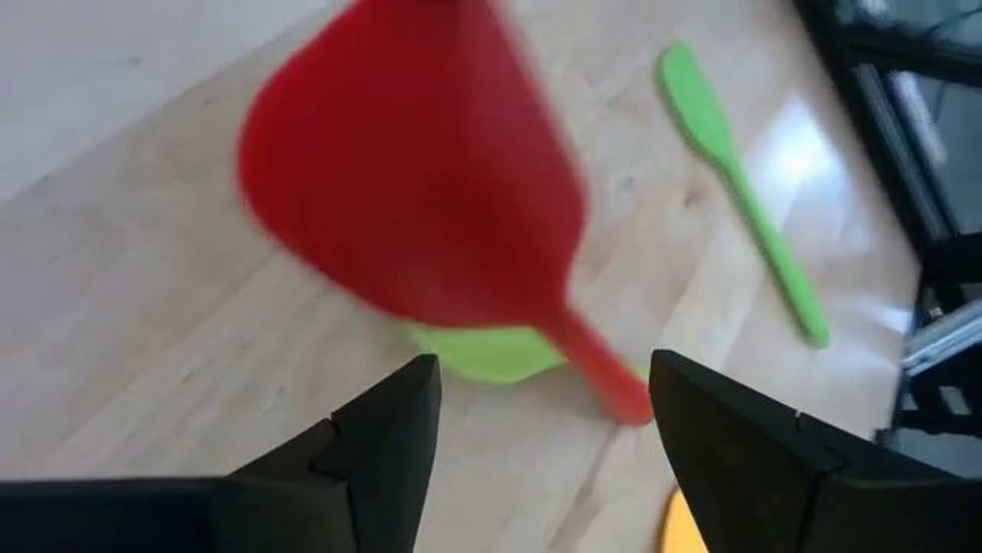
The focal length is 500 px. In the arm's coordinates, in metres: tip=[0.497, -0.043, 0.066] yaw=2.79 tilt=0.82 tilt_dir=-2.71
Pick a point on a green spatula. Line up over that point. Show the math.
Green spatula: pixel (700, 115)
Going straight down, the gripper lands at: (415, 371)
Gap right in the image ≈ 0.161 m
Gap up in the image ≈ 0.135 m
Image right, in the arm's axes = (cos(yaw), sin(yaw)) = (cos(2.79), sin(2.79)) = (-0.939, 0.344)
Image up, in the arm's axes = (-sin(yaw), cos(yaw)) = (-0.344, -0.939)
Move = gap right × image right + gap up × image up = 0.161 × (-0.939, 0.344) + 0.135 × (-0.344, -0.939) = (-0.198, -0.071) m
Target = tip + move = (0.497, -0.043) + (-0.198, -0.071) = (0.299, -0.114) m
Length of the move = √((-0.198)² + (-0.071)²) = 0.210 m
Lined up before moving (within 0.02 m)? 0.210 ≥ 0.02, so no
